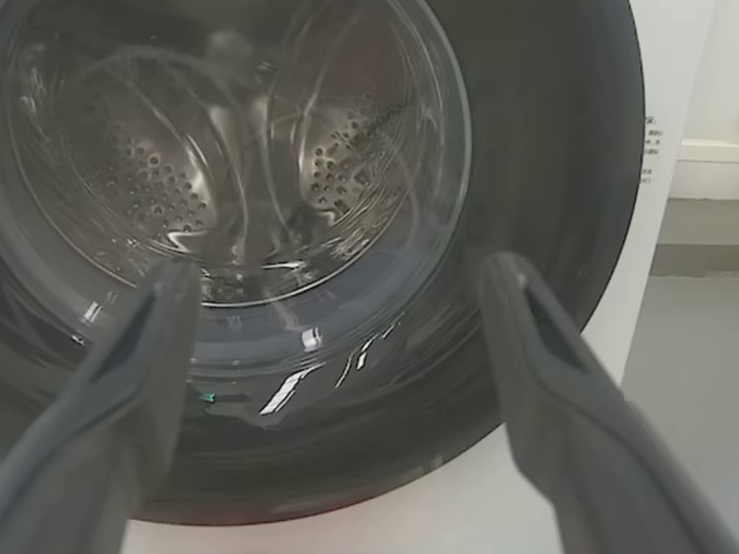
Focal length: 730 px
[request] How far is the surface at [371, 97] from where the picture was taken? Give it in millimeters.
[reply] The z-distance from the camera to the surface at [371, 97] is 467 mm.
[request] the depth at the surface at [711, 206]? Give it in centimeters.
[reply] The camera sees the surface at [711, 206] at a depth of 156.3 cm.
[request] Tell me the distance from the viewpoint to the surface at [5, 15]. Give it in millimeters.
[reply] The z-distance from the camera to the surface at [5, 15] is 398 mm.
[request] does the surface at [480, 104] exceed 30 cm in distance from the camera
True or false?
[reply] True.
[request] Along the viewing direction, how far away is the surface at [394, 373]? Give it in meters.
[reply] The surface at [394, 373] appears at a camera distance of 0.502 m.
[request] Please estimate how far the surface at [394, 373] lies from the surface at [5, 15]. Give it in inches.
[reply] The direct distance between the surface at [394, 373] and the surface at [5, 15] works out to 13.1 in.
